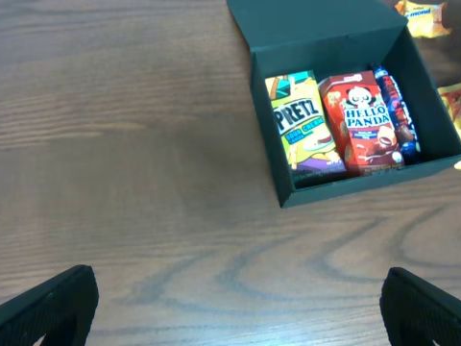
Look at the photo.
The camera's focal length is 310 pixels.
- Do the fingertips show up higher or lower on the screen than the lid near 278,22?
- lower
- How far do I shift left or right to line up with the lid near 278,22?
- 54 mm to the right
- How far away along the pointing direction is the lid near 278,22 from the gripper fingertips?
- approximately 384 mm
